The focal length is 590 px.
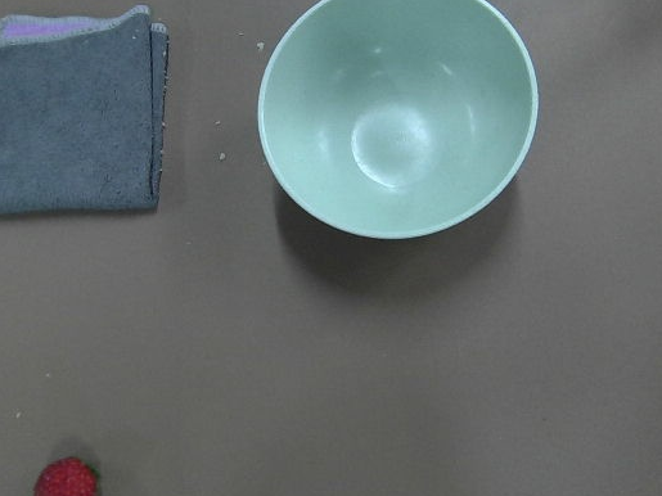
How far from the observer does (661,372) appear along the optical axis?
30.3 centimetres

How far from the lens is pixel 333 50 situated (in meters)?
0.32

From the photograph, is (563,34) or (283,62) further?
(563,34)

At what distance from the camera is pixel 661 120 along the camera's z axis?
0.32 m

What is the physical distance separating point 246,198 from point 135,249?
7.4cm

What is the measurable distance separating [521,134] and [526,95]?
0.02m

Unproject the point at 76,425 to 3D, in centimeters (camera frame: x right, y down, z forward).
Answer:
(-14.8, 10.3, 34.5)

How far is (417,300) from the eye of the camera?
1.072ft

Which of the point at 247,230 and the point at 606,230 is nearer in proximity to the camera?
the point at 606,230

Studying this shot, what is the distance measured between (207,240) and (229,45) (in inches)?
4.88

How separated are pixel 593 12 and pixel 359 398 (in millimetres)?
255

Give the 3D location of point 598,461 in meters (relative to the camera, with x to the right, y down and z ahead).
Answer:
(0.135, 0.108, 0.301)

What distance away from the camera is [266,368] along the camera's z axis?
0.33m

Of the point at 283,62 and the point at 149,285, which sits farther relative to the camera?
the point at 149,285

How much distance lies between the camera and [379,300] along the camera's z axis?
1.082ft

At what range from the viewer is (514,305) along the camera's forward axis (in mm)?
319

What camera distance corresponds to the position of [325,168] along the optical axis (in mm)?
325

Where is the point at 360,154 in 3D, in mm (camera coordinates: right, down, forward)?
(17, -53, 336)

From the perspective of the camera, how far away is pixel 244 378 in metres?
0.33

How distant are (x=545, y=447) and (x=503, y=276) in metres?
0.09

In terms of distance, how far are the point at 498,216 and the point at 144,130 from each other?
0.21 metres
